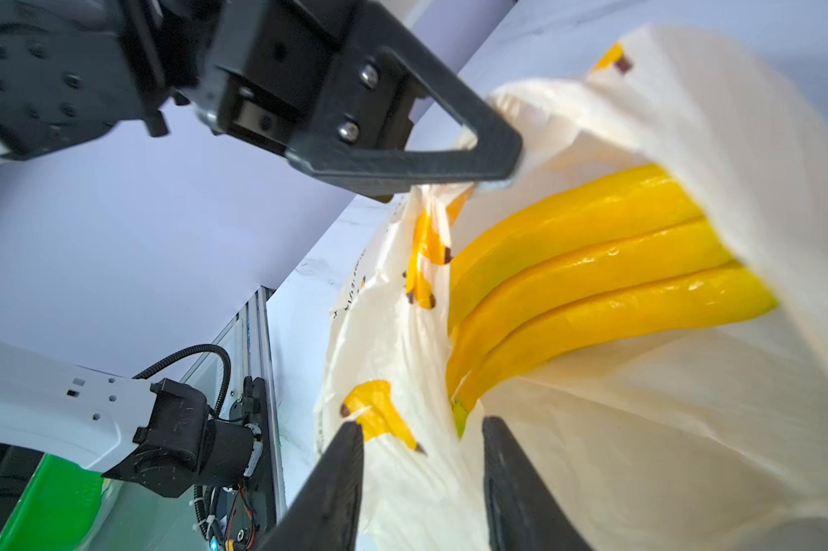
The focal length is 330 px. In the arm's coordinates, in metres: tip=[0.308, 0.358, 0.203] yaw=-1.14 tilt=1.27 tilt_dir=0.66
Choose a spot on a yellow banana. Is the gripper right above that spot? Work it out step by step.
Yellow banana: pixel (721, 295)
Spot straight below the gripper: (461, 452)
Offset right in the image ≈ 0.107 m
Offset up in the image ≈ 0.075 m
Image right, in the arm's axes = (cos(yaw), sin(yaw)) = (cos(-1.14), sin(-1.14)) = (0.418, -0.909)
Image up, in the arm's axes = (-sin(yaw), cos(yaw)) = (0.909, 0.418)
Move = offset right × image right + offset up × image up = 0.107 × (0.418, -0.909) + 0.075 × (0.909, 0.418) = (0.113, -0.066) m
Target = tip + move = (0.308, 0.358) + (0.113, -0.066) = (0.421, 0.292) m
Length of the move = √(0.113² + (-0.066)²) = 0.131 m
Lined up (within 0.02 m)? 0.131 ≥ 0.02, so no
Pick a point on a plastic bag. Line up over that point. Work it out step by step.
Plastic bag: pixel (721, 436)
Spot straight below the gripper: (461, 452)
Offset right in the image ≈ 0.079 m
Offset up in the image ≈ 0.022 m
Image right, in the arm's axes = (cos(yaw), sin(yaw)) = (cos(-1.14), sin(-1.14)) = (0.418, -0.909)
Image up, in the arm's axes = (-sin(yaw), cos(yaw)) = (0.909, 0.418)
Move = offset right × image right + offset up × image up = 0.079 × (0.418, -0.909) + 0.022 × (0.909, 0.418) = (0.053, -0.063) m
Target = tip + move = (0.308, 0.358) + (0.053, -0.063) = (0.361, 0.295) m
Length of the move = √(0.053² + (-0.063)²) = 0.082 m
Already lined up (within 0.02 m)? 0.082 ≥ 0.02, so no
